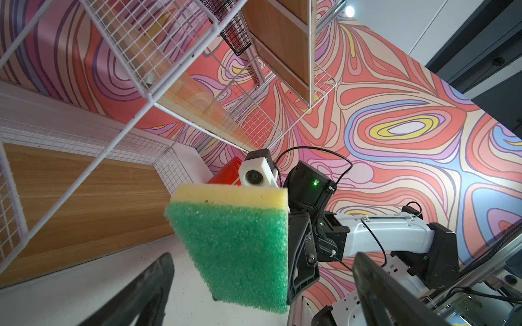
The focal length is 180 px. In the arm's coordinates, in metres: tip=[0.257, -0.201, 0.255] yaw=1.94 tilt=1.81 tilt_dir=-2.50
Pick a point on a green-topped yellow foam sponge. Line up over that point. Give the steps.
Green-topped yellow foam sponge: pixel (229, 222)
Spot straight below the gripper: (262, 263)
Gap right in the picture ≈ -0.026 m
Gap up in the picture ≈ 0.002 m
Picture right, in the arm's axes = (cos(yaw), sin(yaw)) = (cos(1.94), sin(1.94)) = (-0.361, 0.933)
Picture up, in the arm's axes = (-sin(yaw), cos(yaw)) = (-0.933, -0.361)
Move = gap right × picture right + gap up × picture up = -0.026 × (-0.361, 0.933) + 0.002 × (-0.933, -0.361) = (0.008, -0.025) m
Goal = tip + move = (0.257, -0.201) + (0.008, -0.025) = (0.265, -0.226) m
Distance to move = √(0.008² + (-0.025)²) = 0.026 m
Already lined up (within 0.02 m)? 0.026 ≥ 0.02, so no
